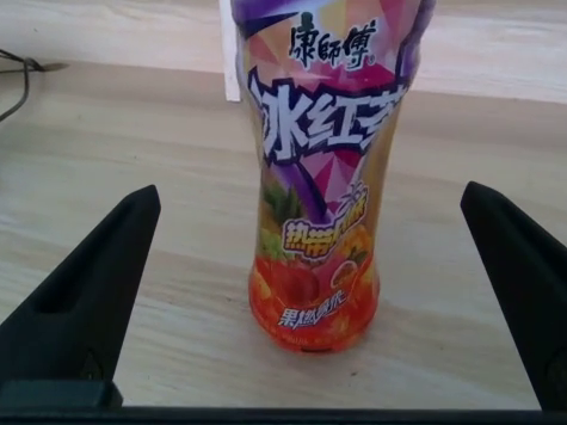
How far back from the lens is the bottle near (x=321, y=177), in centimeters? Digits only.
12.6

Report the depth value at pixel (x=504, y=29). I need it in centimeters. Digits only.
42.3

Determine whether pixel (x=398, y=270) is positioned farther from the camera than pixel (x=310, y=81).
Yes.

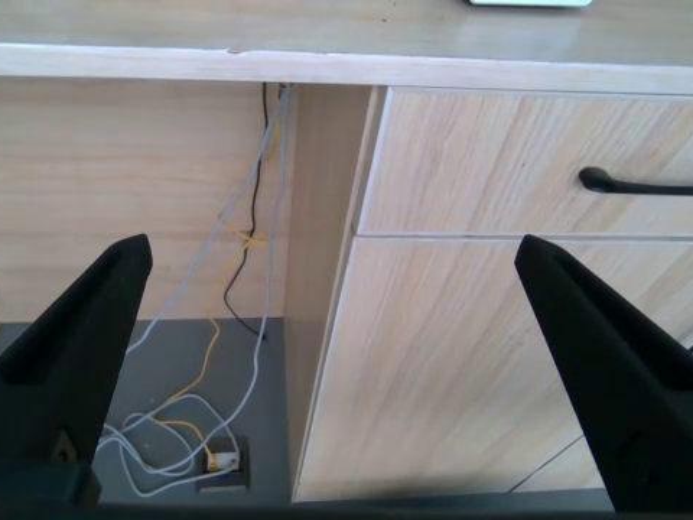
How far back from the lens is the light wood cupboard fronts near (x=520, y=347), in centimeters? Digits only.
55.1

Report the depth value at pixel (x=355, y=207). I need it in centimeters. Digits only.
38.8

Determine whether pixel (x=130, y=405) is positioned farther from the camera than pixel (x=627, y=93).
Yes.

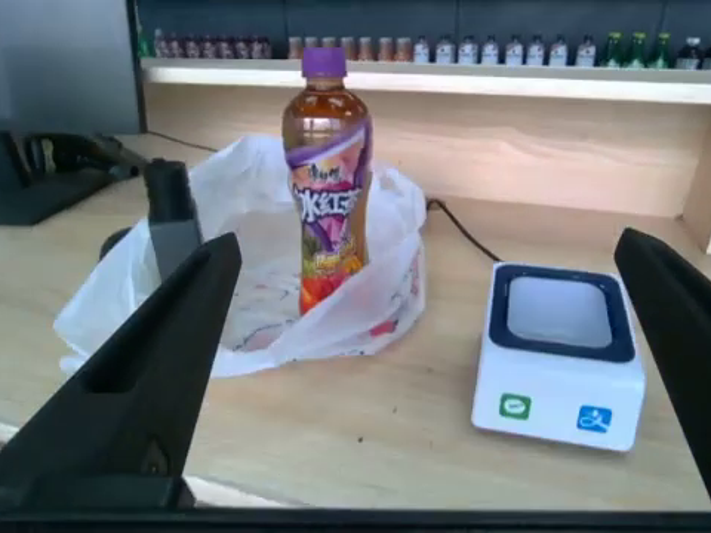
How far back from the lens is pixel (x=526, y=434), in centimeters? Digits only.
29.5

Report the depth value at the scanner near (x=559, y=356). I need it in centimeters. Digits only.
27.9

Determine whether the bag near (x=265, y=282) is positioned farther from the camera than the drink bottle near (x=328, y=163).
Yes.

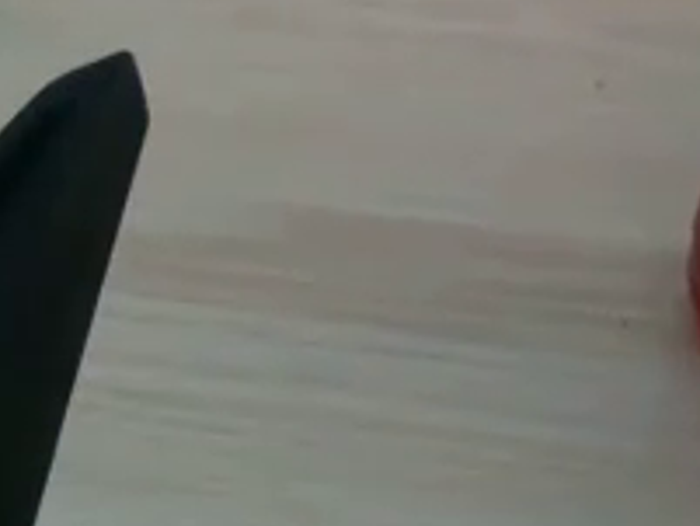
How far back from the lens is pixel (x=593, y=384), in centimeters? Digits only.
24.1

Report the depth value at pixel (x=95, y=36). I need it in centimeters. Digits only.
35.8

